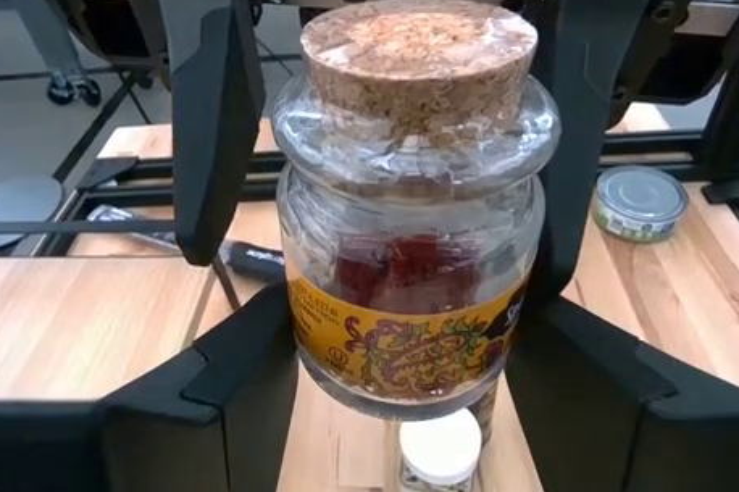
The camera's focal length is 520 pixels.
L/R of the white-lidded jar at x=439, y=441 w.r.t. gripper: Right
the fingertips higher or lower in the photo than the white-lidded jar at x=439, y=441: Higher
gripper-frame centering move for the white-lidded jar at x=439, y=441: 3.6 centimetres to the right, 16.3 centimetres down
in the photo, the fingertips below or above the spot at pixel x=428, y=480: Above
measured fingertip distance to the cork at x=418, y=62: 6.1 centimetres
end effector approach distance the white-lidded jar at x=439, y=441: 13.1 centimetres
